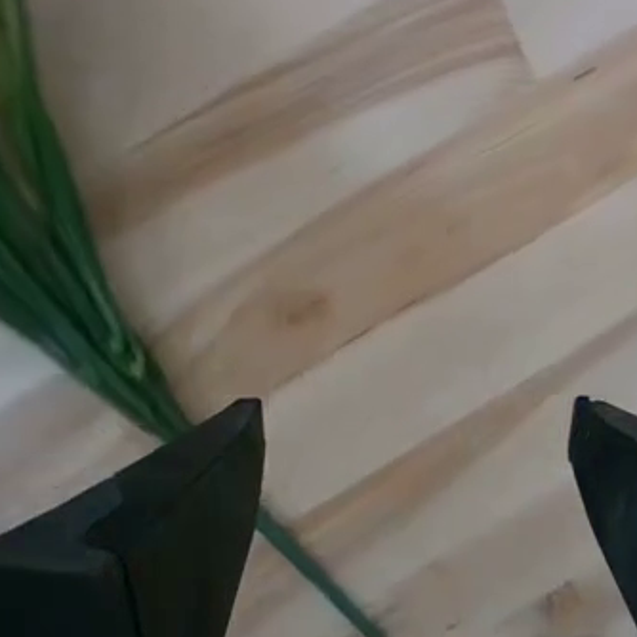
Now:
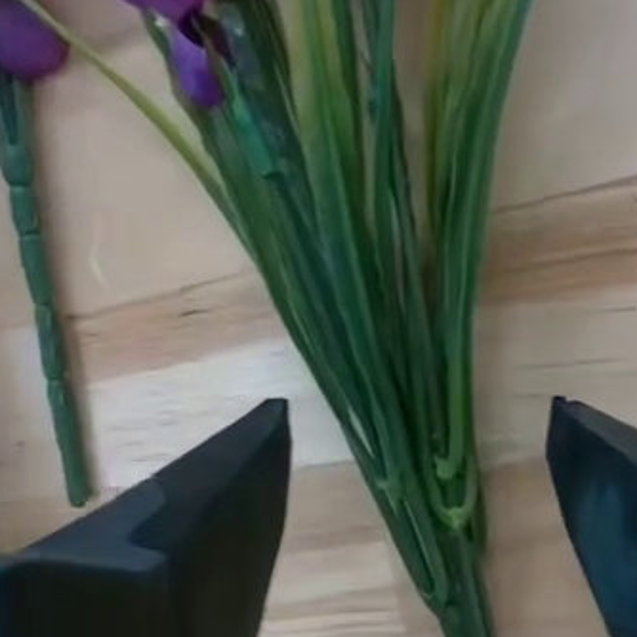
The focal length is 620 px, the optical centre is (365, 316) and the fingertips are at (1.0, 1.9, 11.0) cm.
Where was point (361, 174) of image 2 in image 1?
out of view
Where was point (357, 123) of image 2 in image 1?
out of view
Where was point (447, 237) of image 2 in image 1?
[54, 208]
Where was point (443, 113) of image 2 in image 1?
[18, 132]
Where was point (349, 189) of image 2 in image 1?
out of view
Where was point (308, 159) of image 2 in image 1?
out of view
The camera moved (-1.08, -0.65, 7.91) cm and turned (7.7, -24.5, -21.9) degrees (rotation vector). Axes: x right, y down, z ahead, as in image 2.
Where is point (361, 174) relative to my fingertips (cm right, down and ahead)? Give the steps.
In image 1: out of view, so can't triangulate
Depth ≈ 10.4 cm
Right of the camera = (x − centre x) × depth / focal length = (361 − 365) × 10.4 / 620 = -0.1 cm
Down from the camera = (y − centre y) × depth / focal length = (174 − 316) × 10.4 / 620 = -2.4 cm
Offset = (right, down, depth) − fingertips = (-0.1, -2.4, 10.4) − (1.0, 1.9, 11.0) = (-1.1, -4.3, -0.6) cm
Between the fingers? no
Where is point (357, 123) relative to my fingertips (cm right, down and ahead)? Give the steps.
In image 1: out of view, so can't triangulate
Depth ≈ 10.2 cm
Right of the camera = (x − centre x) × depth / focal length = (357 − 365) × 10.2 / 620 = -0.1 cm
Down from the camera = (y − centre y) × depth / focal length = (123 − 316) × 10.2 / 620 = -3.2 cm
Offset = (right, down, depth) − fingertips = (-0.1, -3.2, 10.2) − (1.0, 1.9, 11.0) = (-1.1, -5.1, -0.8) cm
Between the fingers? no
